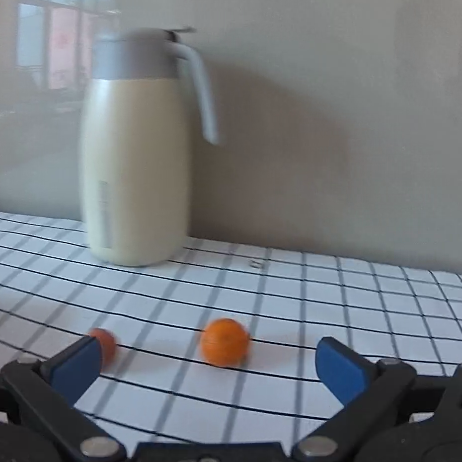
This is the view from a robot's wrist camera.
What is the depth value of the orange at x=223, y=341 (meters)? 0.286 m
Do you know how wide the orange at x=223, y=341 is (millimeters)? 39 mm
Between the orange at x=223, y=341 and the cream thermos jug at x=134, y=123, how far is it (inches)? 9.5 in
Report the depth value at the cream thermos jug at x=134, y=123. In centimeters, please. 37.0 cm
